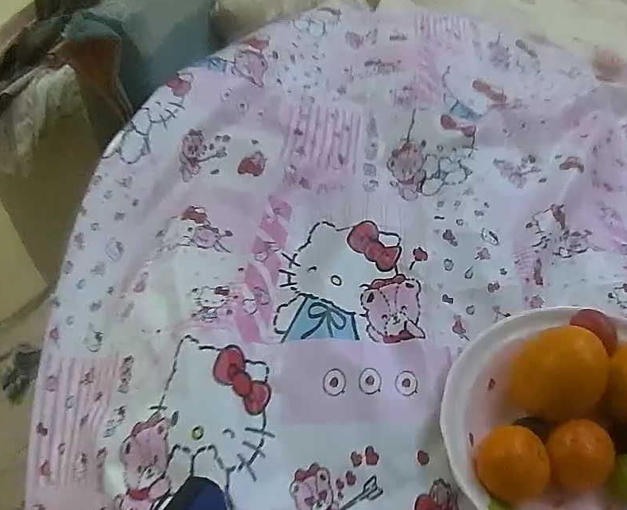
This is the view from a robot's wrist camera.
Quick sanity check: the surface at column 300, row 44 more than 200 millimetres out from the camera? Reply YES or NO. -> YES
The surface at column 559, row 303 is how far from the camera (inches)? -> Approx. 13.1 inches
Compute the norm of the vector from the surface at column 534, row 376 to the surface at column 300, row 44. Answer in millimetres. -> Approx. 526 millimetres
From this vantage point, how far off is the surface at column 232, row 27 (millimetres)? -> Approx. 756 millimetres
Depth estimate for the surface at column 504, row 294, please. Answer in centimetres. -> Approx. 33.6 centimetres
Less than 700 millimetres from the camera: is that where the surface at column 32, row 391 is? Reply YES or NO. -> NO
